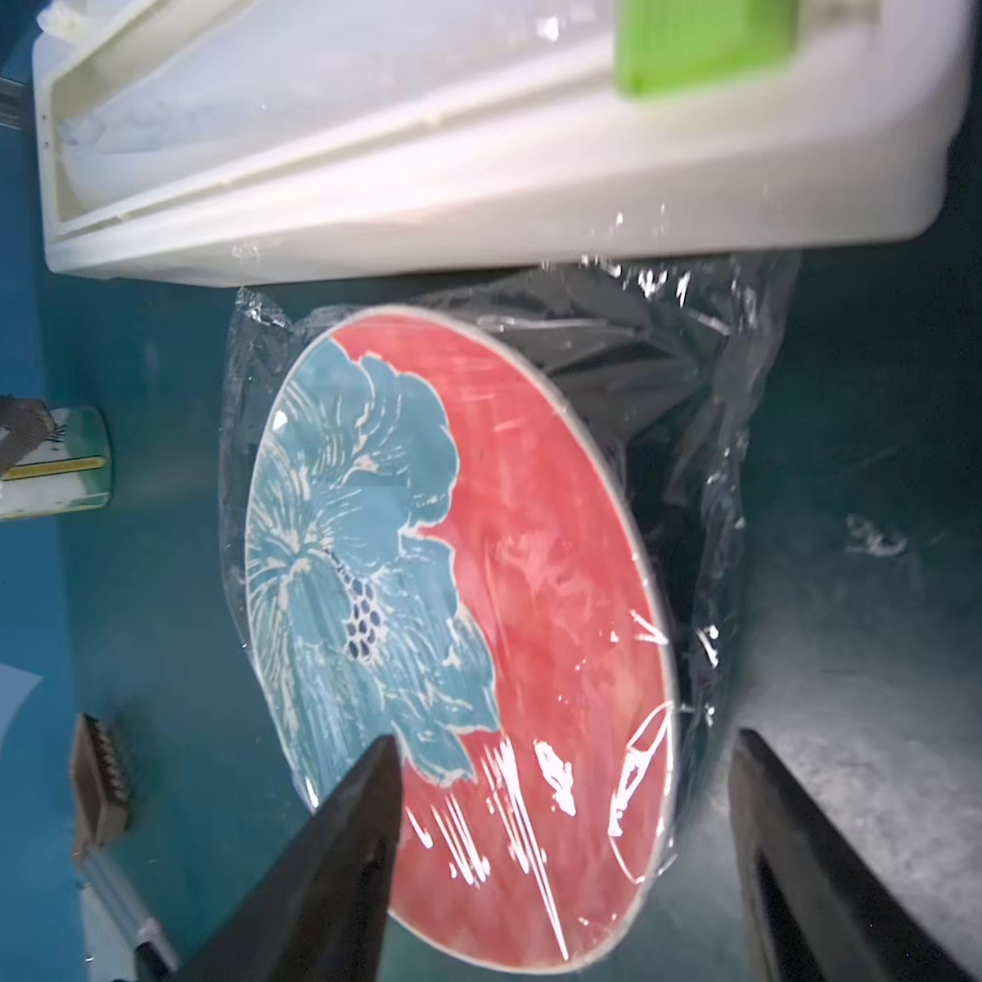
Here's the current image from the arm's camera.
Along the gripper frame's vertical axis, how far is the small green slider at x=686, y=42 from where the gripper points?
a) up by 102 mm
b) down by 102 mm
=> a) up by 102 mm
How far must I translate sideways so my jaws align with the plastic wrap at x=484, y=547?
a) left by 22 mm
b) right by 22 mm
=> a) left by 22 mm
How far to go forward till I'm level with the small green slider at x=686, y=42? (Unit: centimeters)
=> 2.3 cm.
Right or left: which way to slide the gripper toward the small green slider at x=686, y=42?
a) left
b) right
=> b) right
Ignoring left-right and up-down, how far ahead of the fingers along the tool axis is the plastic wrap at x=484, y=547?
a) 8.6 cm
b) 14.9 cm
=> a) 8.6 cm
